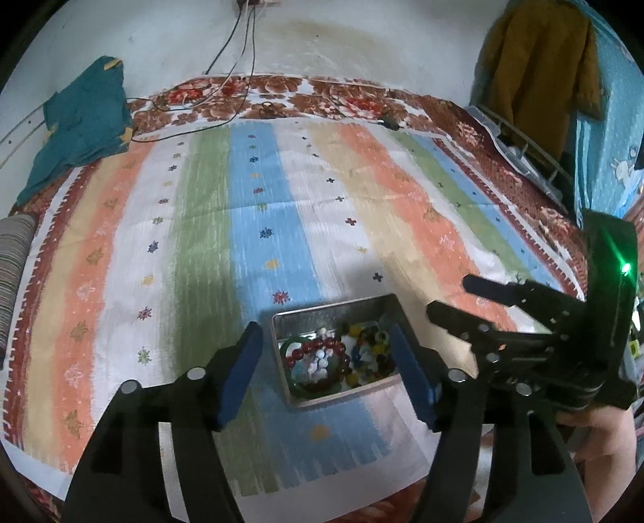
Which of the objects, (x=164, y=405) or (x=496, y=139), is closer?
(x=164, y=405)

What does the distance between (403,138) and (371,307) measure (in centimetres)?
70.3

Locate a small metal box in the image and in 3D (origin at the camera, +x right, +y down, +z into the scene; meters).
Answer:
[333, 306], at (0.008, 0.044, 0.261)

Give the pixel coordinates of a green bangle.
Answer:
(290,350)

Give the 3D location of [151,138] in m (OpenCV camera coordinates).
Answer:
(-0.507, -0.368, 0.515)

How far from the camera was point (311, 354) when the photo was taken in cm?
26.7

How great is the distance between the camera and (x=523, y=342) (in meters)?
0.106

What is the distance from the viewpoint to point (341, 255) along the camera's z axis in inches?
14.89

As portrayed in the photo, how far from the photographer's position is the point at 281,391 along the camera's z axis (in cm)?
24.3

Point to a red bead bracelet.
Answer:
(318, 346)

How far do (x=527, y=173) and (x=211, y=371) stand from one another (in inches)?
52.31

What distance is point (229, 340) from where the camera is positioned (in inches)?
10.46

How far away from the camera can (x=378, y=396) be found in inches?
10.04

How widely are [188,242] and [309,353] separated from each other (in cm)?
24.7

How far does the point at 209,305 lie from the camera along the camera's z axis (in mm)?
288

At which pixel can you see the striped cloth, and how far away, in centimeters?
(282, 208), 41.9 centimeters

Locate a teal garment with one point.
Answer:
[81,120]

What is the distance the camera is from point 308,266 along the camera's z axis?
1.173 feet

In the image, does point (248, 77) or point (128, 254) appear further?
point (248, 77)

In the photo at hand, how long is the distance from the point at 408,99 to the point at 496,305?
3.250 ft

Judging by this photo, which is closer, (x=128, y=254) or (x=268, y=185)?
(x=128, y=254)

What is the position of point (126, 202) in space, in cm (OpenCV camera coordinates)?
(-39.9, -12.6, 36.3)
